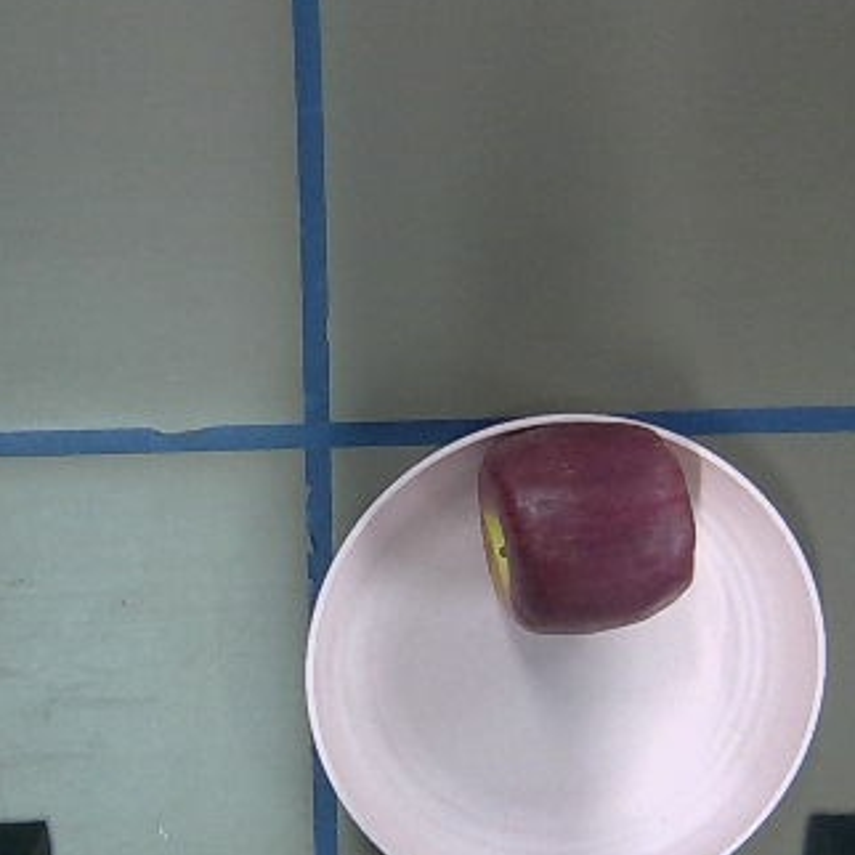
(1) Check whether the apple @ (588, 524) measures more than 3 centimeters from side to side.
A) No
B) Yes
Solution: B)
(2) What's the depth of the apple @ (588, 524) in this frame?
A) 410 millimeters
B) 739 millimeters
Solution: A)
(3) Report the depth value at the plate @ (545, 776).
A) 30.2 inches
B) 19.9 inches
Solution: B)
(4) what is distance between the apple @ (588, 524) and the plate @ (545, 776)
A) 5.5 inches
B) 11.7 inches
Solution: A)
